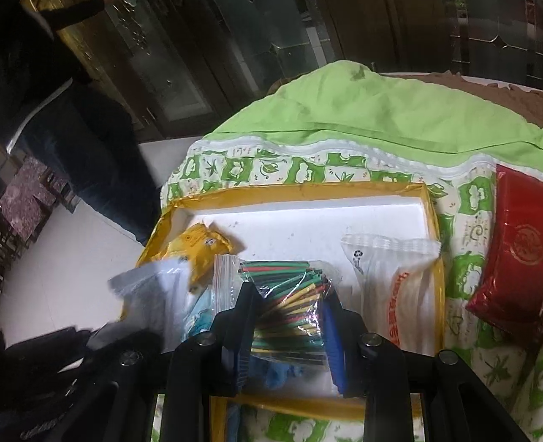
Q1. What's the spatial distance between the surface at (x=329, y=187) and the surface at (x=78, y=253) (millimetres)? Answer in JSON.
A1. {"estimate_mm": 1983}

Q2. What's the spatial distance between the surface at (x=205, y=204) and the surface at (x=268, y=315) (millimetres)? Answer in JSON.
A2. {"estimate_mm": 221}

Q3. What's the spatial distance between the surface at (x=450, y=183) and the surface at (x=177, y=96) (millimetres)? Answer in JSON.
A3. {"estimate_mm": 1611}

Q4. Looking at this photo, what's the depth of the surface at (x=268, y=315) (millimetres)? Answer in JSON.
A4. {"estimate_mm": 111}

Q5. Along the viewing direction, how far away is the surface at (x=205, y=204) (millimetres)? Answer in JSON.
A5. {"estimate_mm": 309}

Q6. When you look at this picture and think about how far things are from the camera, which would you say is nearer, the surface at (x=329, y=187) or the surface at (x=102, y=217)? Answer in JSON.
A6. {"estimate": "surface at (x=329, y=187)"}

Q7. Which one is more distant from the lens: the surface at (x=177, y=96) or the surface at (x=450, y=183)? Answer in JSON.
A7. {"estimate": "surface at (x=177, y=96)"}

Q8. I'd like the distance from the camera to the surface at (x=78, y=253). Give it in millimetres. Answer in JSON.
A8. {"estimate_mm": 1518}

